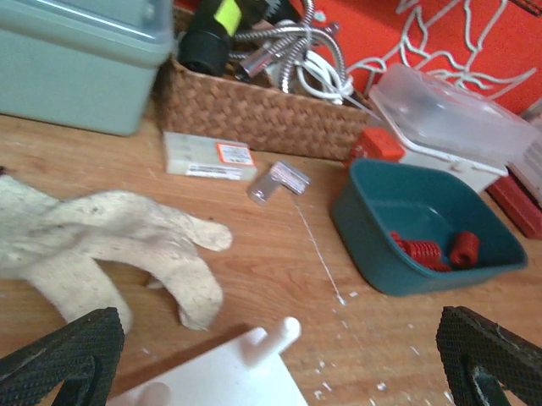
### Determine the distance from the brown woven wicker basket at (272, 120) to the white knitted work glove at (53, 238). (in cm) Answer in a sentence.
Measured point to point, the brown woven wicker basket at (272, 120) and the white knitted work glove at (53, 238) are 25 cm apart.

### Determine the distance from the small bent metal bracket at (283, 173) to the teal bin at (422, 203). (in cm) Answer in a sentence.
Measured point to point, the small bent metal bracket at (283, 173) and the teal bin at (422, 203) are 24 cm apart.

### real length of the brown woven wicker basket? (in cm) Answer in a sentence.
The true length of the brown woven wicker basket, not its pixel size, is 25 cm.

